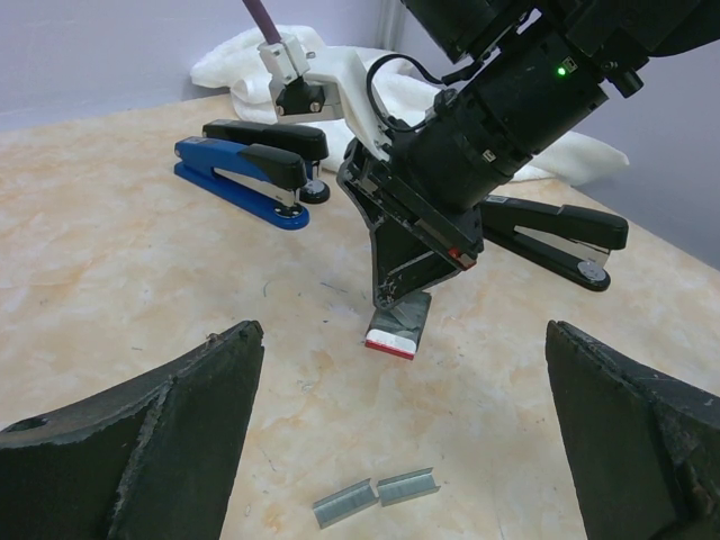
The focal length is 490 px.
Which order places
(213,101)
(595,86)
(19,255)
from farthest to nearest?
1. (213,101)
2. (19,255)
3. (595,86)

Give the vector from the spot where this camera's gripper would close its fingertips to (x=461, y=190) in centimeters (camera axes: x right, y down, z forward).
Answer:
(4.6, -6.5, 12.9)

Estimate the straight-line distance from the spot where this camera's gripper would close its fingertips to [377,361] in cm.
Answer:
21.9

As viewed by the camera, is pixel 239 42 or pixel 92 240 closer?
pixel 92 240

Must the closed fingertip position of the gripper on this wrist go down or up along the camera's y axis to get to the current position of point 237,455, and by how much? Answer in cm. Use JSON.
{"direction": "down", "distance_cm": 3.0}

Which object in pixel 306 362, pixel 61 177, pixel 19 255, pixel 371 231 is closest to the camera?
pixel 371 231

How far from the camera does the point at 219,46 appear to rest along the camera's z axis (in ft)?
2.159

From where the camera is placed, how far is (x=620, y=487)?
94mm

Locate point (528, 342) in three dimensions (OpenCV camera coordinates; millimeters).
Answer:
(141, 61, 395)

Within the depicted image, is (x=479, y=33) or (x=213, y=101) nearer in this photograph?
(x=479, y=33)

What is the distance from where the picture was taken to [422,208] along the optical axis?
0.913 ft

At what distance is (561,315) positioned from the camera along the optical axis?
424 millimetres

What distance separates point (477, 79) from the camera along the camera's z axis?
25.8cm

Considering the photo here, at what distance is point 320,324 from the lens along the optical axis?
0.382m

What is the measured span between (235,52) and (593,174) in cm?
49.6

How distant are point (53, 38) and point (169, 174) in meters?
0.203

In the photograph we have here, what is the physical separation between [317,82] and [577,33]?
130 millimetres

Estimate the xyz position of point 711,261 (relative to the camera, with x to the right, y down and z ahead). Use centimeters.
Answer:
(45.0, -1.1, 58.0)

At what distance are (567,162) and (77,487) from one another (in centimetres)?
63.7

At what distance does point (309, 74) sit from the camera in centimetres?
25.8

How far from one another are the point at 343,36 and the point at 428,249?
1.979 ft

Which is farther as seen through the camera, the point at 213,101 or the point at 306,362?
the point at 213,101

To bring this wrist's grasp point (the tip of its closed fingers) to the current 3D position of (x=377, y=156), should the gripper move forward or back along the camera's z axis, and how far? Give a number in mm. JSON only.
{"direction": "forward", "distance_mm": 123}

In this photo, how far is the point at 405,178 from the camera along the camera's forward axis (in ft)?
0.898

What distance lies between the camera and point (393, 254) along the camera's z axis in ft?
1.074

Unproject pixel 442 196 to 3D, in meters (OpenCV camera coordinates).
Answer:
(0.049, -0.043, 0.283)

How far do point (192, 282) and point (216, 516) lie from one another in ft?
0.997
